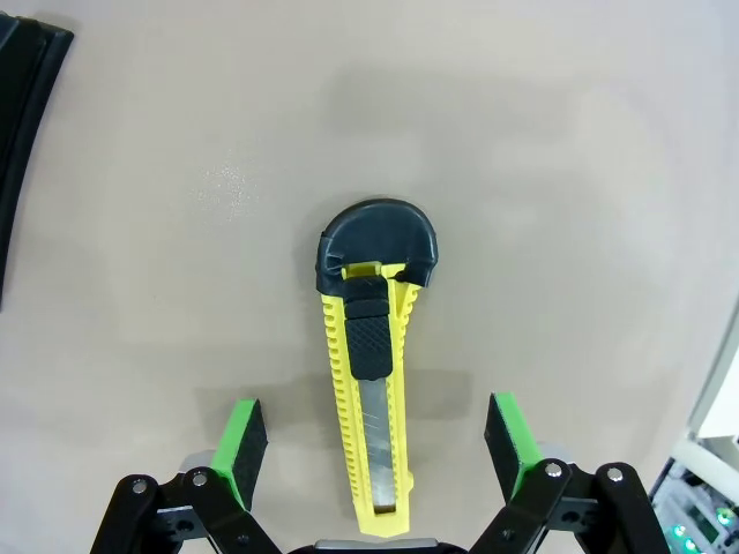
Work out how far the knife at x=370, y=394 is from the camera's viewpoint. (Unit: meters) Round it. 0.14 m, roughly.
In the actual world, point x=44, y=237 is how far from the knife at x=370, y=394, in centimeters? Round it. I get 14 cm.
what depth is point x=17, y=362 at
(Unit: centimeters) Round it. Estimated at 14 cm.
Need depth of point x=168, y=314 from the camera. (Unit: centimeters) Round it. Roughly 14 cm from the viewpoint.
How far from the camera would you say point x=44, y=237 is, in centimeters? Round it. About 12 cm from the camera.
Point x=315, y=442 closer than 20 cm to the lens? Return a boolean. true
